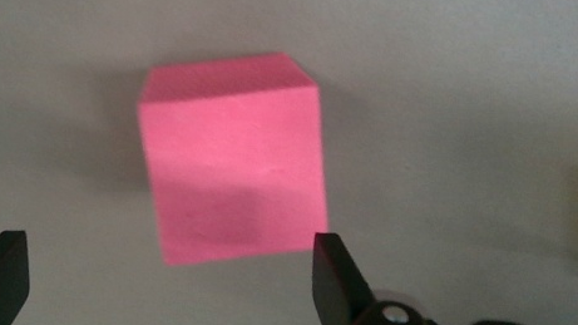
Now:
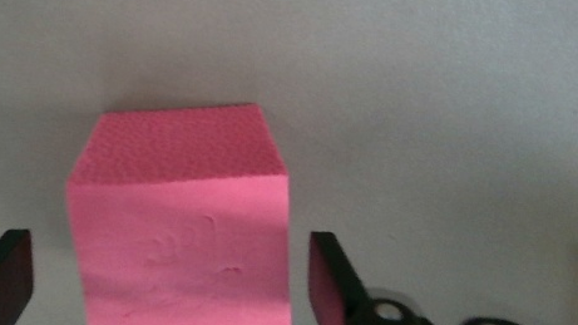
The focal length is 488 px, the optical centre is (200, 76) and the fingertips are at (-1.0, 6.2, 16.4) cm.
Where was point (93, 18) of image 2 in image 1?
out of view
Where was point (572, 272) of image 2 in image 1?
[568, 192]
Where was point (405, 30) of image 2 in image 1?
out of view
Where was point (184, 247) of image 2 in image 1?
[235, 153]
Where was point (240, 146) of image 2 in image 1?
[274, 74]
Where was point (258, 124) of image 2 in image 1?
[287, 63]
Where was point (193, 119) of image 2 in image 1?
[232, 64]
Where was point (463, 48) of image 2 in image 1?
out of view
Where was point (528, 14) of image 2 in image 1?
out of view
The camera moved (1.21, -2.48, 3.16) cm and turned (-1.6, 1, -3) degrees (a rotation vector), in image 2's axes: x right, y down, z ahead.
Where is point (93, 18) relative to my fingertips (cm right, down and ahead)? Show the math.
Same point in image 1: out of view, so can't triangulate
Depth by eye ≈ 17.5 cm
Right of the camera = (x - centre x) * depth / focal length = (93 - 200) * 17.5 / 488 = -3.8 cm
Down from the camera = (y - centre y) * depth / focal length = (18 - 76) * 17.5 / 488 = -2.1 cm
Offset = (right, down, depth) - fingertips = (-3.8, -2.1, 17.5) - (-1.0, 6.2, 16.4) = (-2.8, -8.3, 1.1) cm
Between the fingers? no
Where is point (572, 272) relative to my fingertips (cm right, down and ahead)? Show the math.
Same point in image 1: (568, 192)
Lens distortion: small
Without the rotation = (568, 192) rotated by (1.6, -1, 3) degrees = (546, 195)
Shift in y = 195 - 272 = -77 px
Pixels from centre = 195 - 76 = 119 px
Depth = (focal length * move down - pixels from centre * move ahead) / shift = (488 * (-2.48) - 119 * 3.16) / (-77) = (-1210.24 - 376.04) / (-77) = -1586.28 / (-77) = 20.6 cm
Right of the camera ≈ 15.9 cm
Down from the camera ≈ 8.4 cm
Offset = (right, down, depth) - fingertips = (15.9, 8.4, 20.6) - (-1.0, 6.2, 16.4) = (16.9, 2.2, 4.2) cm
Between the fingers? no
